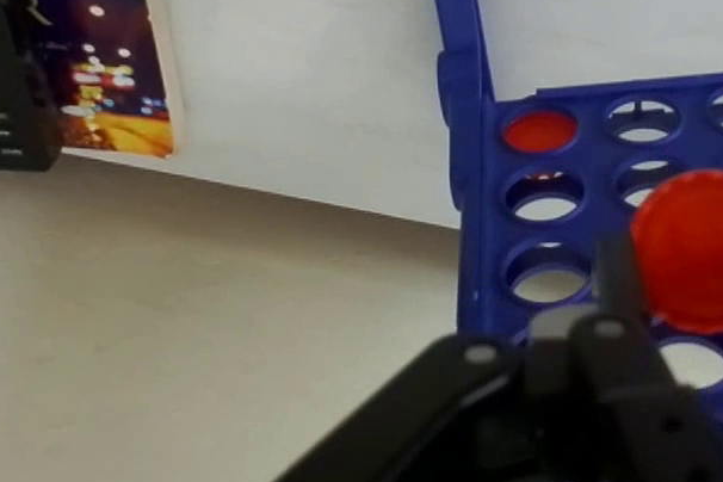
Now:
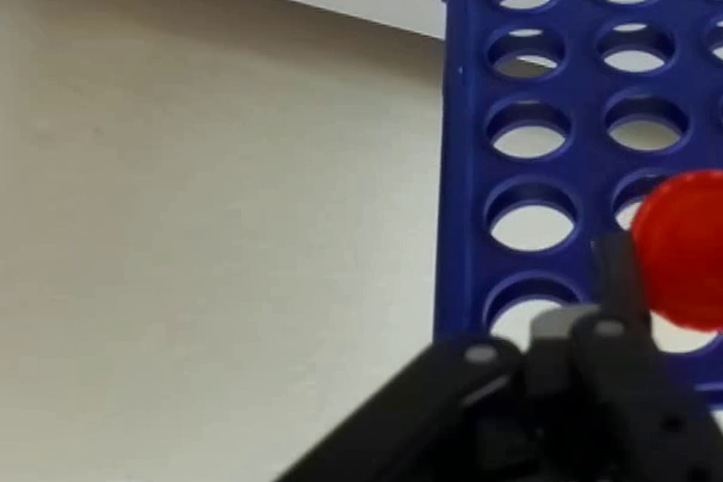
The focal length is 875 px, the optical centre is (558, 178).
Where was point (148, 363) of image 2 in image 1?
out of view
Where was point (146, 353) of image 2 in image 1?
out of view
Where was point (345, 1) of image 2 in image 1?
[361, 201]
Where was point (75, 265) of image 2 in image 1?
out of view
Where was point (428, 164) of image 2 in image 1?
hidden
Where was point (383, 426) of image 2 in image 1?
on the gripper
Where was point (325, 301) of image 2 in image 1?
out of view
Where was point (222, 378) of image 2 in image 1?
out of view
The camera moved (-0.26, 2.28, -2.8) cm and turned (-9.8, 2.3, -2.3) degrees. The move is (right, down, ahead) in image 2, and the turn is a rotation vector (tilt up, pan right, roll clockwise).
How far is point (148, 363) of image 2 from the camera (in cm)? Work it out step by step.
Match in image 1: out of view, so can't triangulate
Depth by eye ≈ 34.1 cm
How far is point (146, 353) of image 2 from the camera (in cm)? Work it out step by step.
Match in image 1: out of view, so can't triangulate
Depth by eye ≈ 34.3 cm
